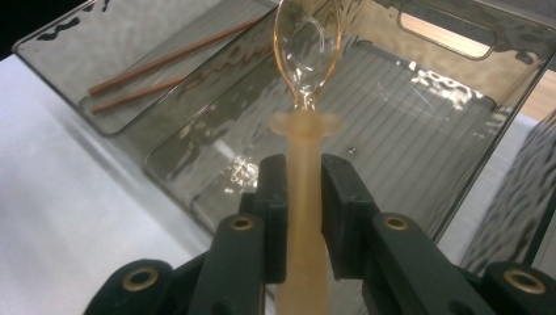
1. What's the length of the vector from the spoon at (304, 197) to the surface at (449, 32) in cm? A rough figure will do.
About 25 centimetres
2. how far between the surface at (357, 272) and the surface at (84, 221)
Give it in cm. A rough figure will do.
About 25 centimetres
3. distance the surface at (139, 176) and the surface at (422, 80)
Give it in cm. A rough figure will do.
About 29 centimetres
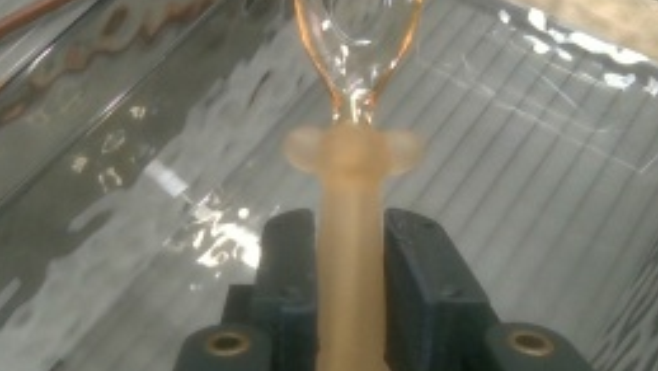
4. What's the length of the vector from the translucent peach plastic spoon at (351, 141) to the surface at (77, 204) in cm? A rough figure will do.
About 11 centimetres
5. how far between the surface at (156, 171) and the surface at (428, 171)
Give it in cm. A rough figure will do.
About 11 centimetres
6. distance the surface at (13, 268) and the surface at (181, 217)
Give it in cm. A rough figure will do.
About 7 centimetres
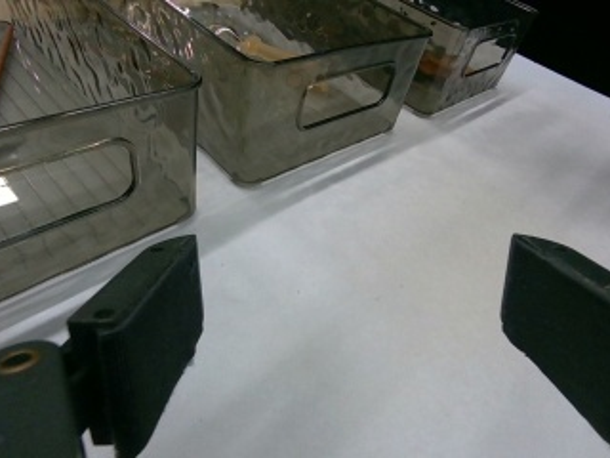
7. What's the length of the vector from the surface at (103, 365) to the chopstick bin at (60, 180) in cm? A rough figure will do.
About 18 centimetres
8. how far between the surface at (269, 172) and the surface at (325, 67)
Give it in cm. A rough figure will do.
About 7 centimetres
9. distance the surface at (37, 298) and the surface at (172, 353)
Give it in cm. A rough figure will do.
About 12 centimetres
